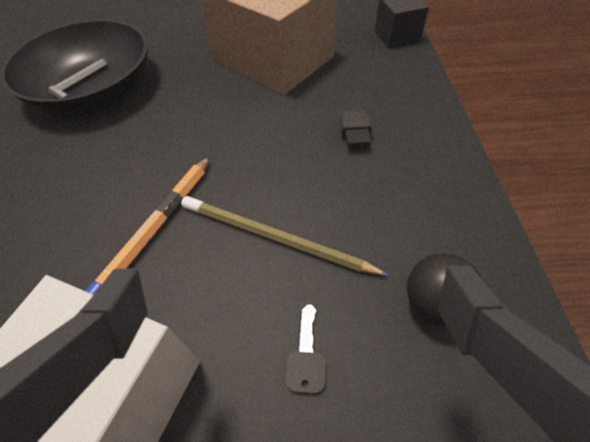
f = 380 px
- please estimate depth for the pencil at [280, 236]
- 246 mm
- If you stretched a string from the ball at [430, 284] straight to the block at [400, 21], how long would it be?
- 276 mm
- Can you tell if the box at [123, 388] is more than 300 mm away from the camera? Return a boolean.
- false
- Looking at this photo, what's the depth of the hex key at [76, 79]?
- 349 mm
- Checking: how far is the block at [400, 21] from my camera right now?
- 355 mm
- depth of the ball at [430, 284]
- 193 mm
